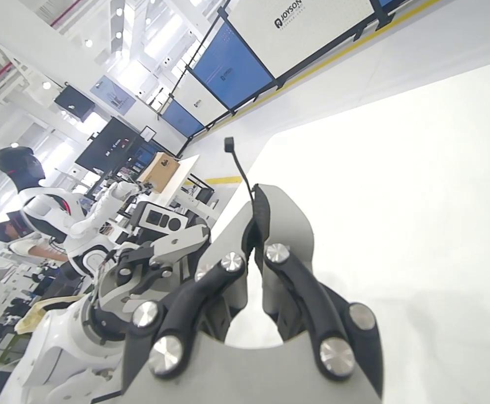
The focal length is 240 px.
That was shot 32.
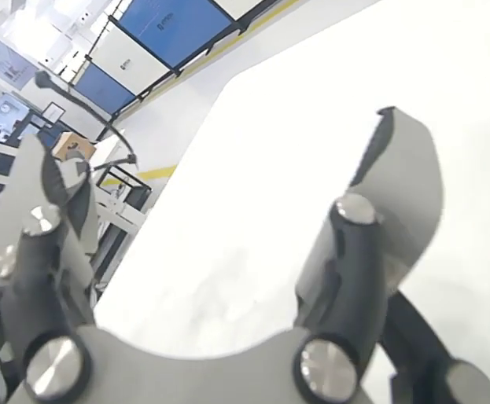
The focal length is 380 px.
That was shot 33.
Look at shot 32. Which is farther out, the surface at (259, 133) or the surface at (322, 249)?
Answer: The surface at (259, 133)
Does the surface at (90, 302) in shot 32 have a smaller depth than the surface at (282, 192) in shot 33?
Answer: Yes
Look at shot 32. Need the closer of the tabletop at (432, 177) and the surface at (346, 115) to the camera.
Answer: The tabletop at (432, 177)
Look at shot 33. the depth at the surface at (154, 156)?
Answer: 282.7 centimetres
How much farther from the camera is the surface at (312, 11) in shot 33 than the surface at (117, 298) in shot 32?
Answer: 189.6 centimetres
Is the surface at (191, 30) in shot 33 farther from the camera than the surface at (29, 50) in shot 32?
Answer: No
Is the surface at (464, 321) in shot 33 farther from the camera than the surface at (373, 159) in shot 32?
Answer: No
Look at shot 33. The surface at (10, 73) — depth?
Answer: 435.7 centimetres
